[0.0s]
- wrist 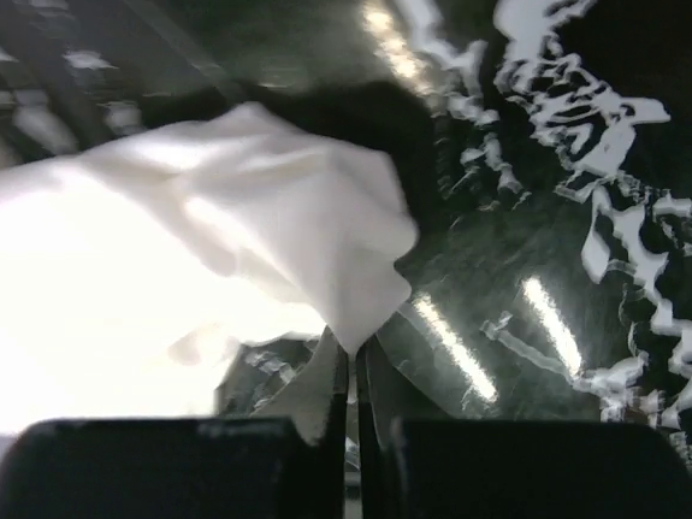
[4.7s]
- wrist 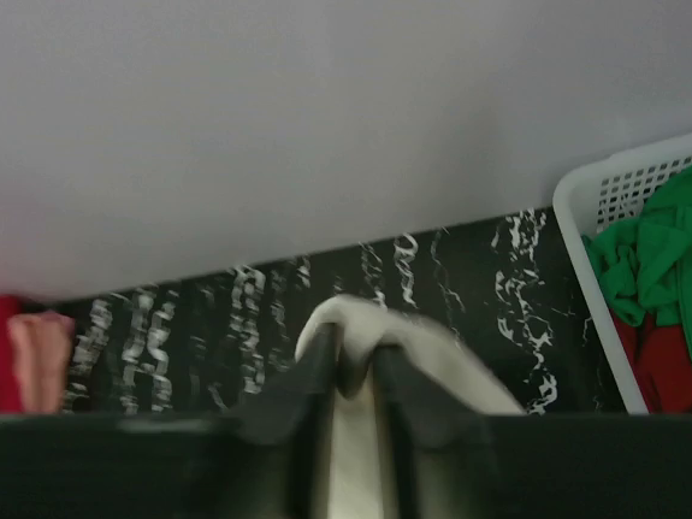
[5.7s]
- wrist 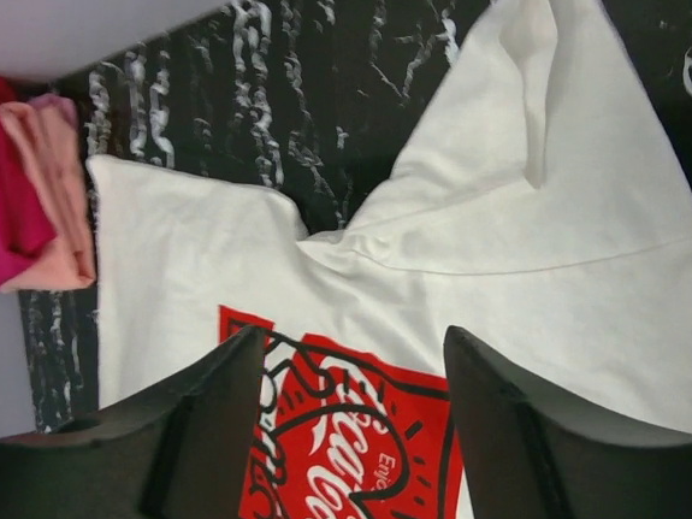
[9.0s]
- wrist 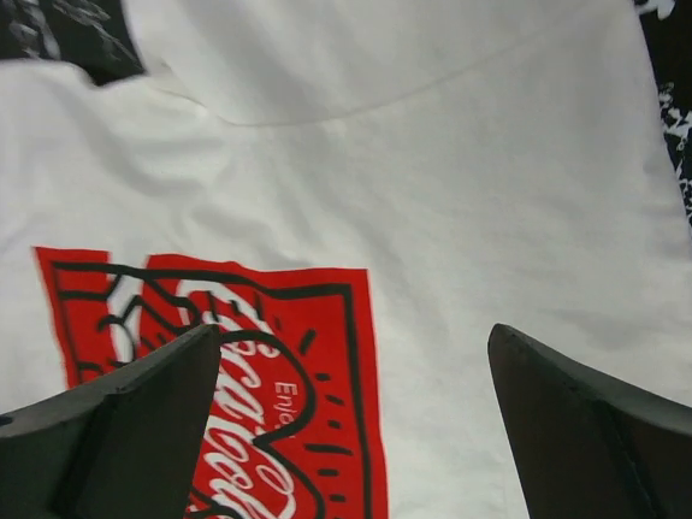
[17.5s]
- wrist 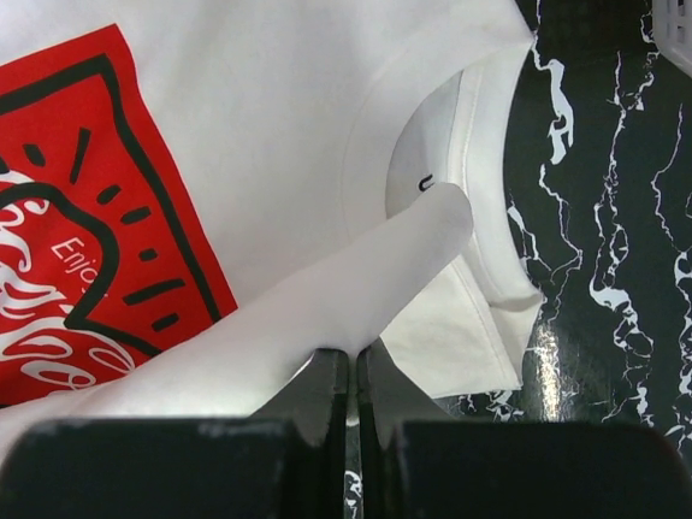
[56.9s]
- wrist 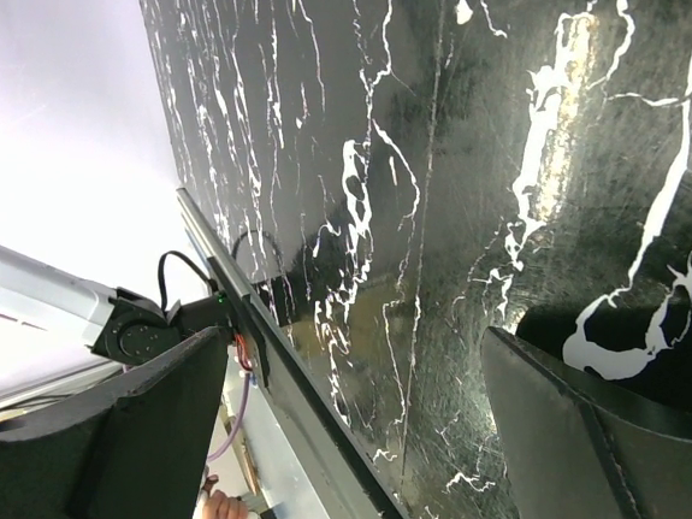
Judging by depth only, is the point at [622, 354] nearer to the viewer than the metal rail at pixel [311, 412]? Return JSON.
{"result": true}

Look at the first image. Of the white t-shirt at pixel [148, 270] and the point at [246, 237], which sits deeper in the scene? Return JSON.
{"result": "white t-shirt at pixel [148, 270]"}

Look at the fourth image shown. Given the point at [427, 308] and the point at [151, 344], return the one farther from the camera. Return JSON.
{"result": "point at [151, 344]"}

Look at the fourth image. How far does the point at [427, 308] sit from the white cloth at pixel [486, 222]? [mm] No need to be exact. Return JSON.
{"result_mm": 59}

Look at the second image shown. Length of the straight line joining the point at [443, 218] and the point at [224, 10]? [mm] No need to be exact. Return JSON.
{"result_mm": 339}

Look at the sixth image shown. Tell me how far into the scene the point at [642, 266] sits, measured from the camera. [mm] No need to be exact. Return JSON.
{"result_mm": 103}

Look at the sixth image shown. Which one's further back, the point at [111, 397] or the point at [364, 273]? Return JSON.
{"result": "point at [364, 273]"}

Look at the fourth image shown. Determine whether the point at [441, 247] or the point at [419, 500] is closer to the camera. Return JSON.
{"result": "point at [441, 247]"}

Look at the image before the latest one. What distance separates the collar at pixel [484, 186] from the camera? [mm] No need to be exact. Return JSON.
{"result_mm": 248}

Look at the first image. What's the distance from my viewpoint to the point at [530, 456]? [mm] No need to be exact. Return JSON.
{"result_mm": 32}

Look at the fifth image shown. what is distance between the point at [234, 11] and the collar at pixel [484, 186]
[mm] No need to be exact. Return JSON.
{"result_mm": 144}

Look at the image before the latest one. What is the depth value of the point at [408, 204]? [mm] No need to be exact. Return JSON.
{"result_mm": 247}

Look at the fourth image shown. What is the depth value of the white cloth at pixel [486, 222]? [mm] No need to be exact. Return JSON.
{"result_mm": 242}

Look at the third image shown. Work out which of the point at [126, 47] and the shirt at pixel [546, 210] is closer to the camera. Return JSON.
{"result": "shirt at pixel [546, 210]"}

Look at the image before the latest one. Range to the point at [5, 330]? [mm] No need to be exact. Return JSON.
{"result_mm": 259}

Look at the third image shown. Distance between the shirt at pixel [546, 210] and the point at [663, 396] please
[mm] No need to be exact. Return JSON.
{"result_mm": 127}

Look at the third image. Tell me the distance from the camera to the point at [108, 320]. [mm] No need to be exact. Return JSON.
{"result_mm": 572}

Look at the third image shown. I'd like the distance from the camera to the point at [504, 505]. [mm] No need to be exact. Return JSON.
{"result_mm": 85}

